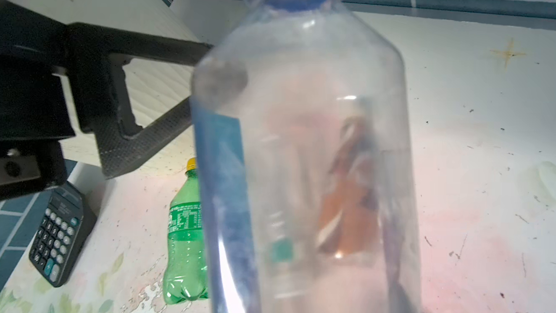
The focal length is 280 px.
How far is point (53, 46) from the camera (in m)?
0.120
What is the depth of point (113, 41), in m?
0.127
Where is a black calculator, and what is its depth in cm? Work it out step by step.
Pixel: (67, 225)
Edges: (41, 273), (80, 192)
Size in pixels = sqrt((80 - 41)^2 + (273 - 192)^2) = 90 px
True size: about 14.7 cm
Depth = focal length * true size / size in pixels = 280 * 14.7 / 90 = 45.7 cm
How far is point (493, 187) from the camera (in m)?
0.279
